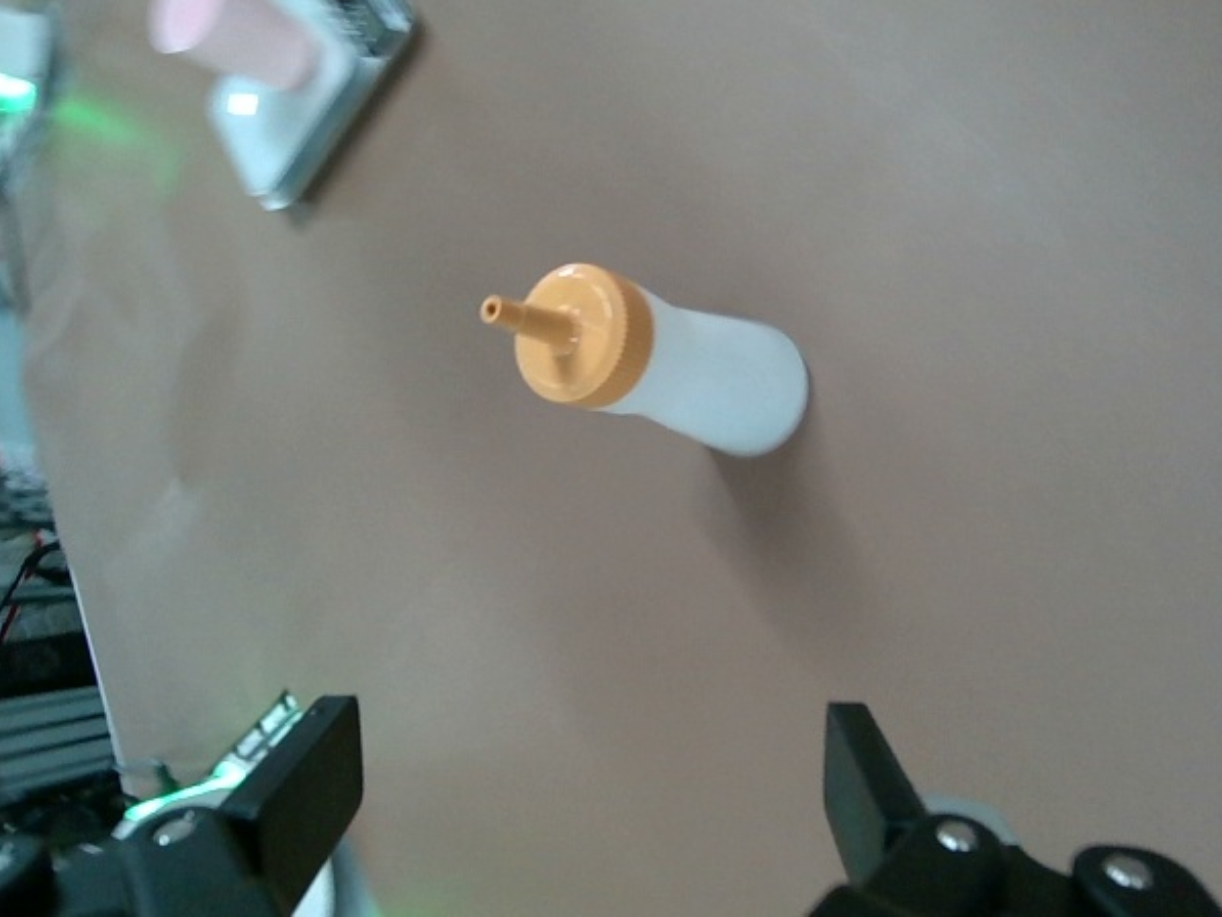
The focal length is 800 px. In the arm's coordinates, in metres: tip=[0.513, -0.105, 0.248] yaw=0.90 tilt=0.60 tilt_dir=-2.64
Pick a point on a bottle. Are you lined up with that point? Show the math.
Bottle: at (602, 344)
Where the gripper would land if lowered straight down: (904, 598)
Offset right in the picture ≈ -0.064 m
Offset up in the picture ≈ 0.102 m
Picture right, in the arm's axes = (cos(yaw), sin(yaw)) = (cos(0.90), sin(0.90)) = (0.622, 0.783)
Picture up, in the arm's axes = (-sin(yaw), cos(yaw)) = (-0.783, 0.622)
Move = offset right × picture right + offset up × picture up = -0.064 × (0.622, 0.783) + 0.102 × (-0.783, 0.622) = (-0.120, 0.013) m
Goal = tip + move = (0.513, -0.105) + (-0.120, 0.013) = (0.393, -0.092) m
Distance to move = √((-0.120)² + 0.013²) = 0.121 m
Lined up (within 0.02 m)? 0.121 ≥ 0.02, so no
